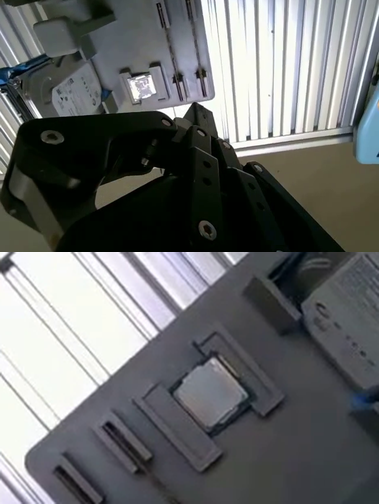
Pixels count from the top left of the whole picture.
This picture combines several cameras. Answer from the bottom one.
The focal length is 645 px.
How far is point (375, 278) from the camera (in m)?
0.265
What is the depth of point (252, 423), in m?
0.369
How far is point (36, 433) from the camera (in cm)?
37.6
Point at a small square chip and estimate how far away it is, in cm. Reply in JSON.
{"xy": [213, 397], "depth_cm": 36.1}
